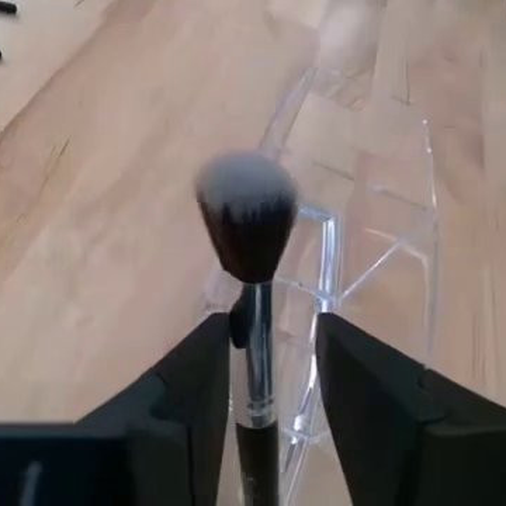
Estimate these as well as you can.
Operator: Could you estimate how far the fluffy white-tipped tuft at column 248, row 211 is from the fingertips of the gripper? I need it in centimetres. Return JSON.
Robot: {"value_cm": 3.5}
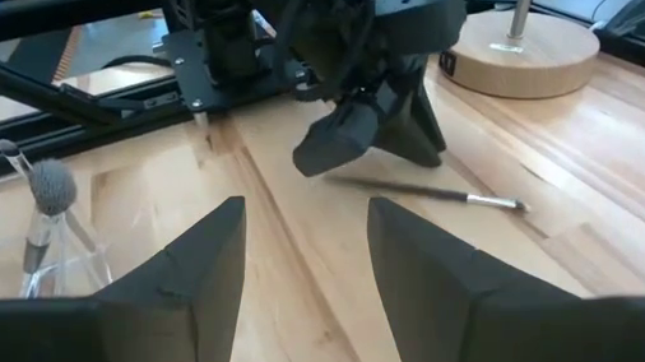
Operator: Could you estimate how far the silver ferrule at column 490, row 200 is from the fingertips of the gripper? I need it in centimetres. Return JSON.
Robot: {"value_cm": 23.1}
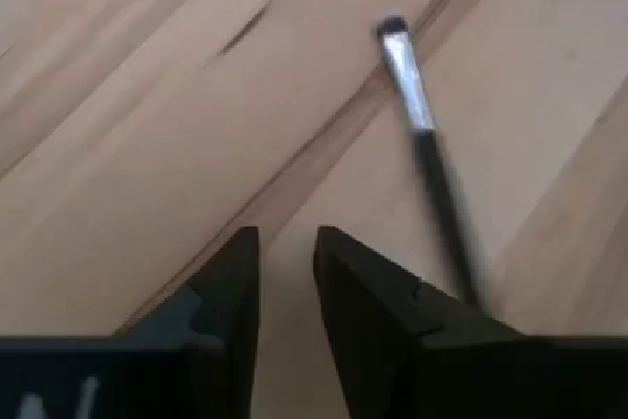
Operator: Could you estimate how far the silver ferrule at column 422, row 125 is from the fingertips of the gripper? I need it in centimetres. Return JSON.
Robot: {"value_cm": 4.8}
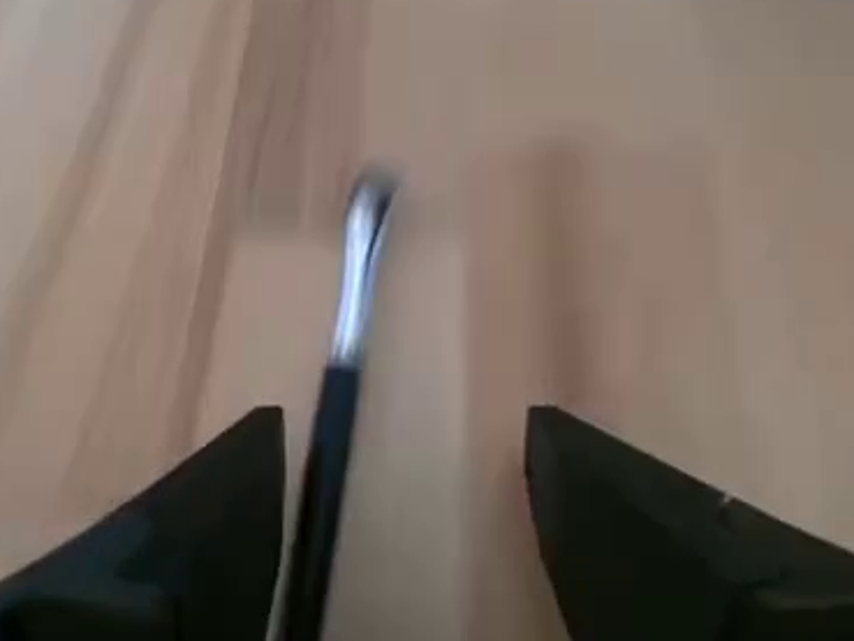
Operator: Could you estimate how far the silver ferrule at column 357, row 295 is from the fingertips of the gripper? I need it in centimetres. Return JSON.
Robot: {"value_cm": 3.2}
